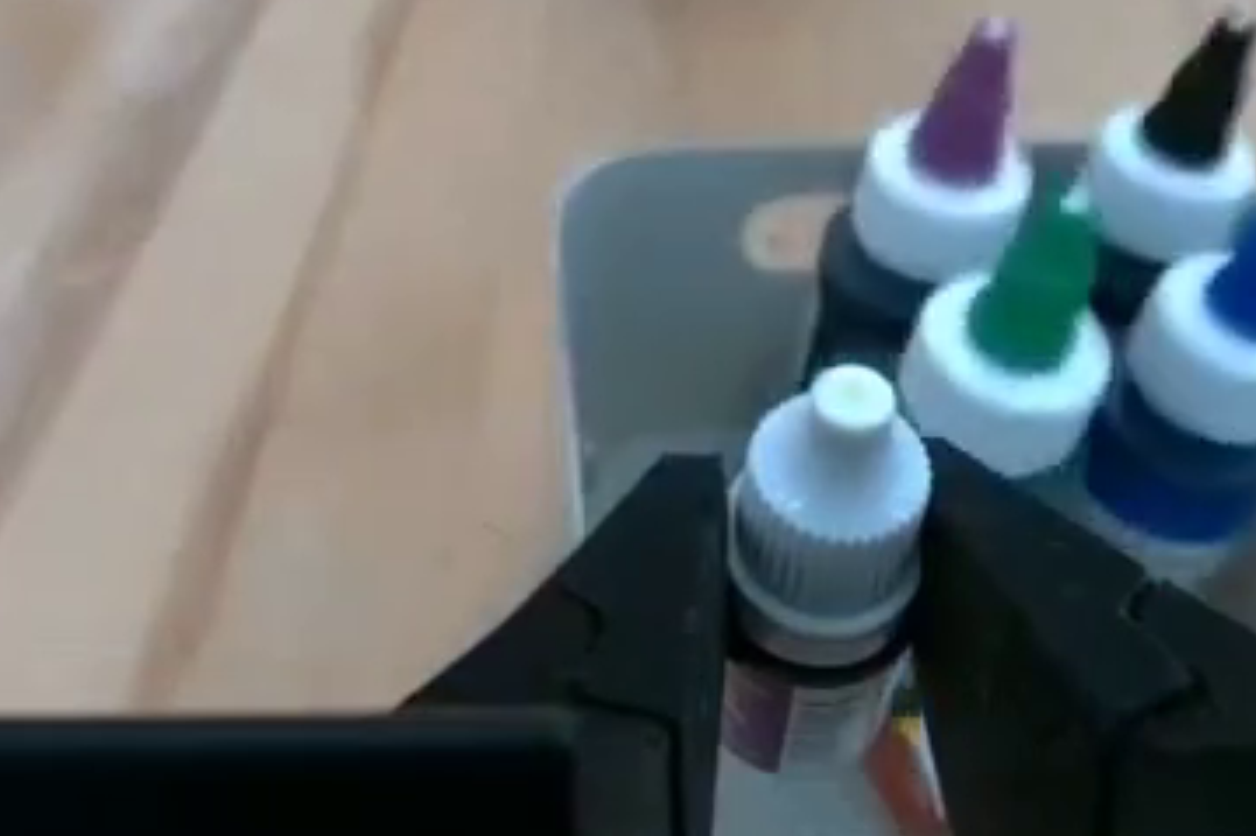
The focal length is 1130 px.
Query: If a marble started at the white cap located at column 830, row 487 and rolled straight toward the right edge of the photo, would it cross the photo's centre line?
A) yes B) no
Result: B)
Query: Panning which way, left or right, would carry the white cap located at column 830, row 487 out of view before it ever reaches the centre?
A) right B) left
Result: B)
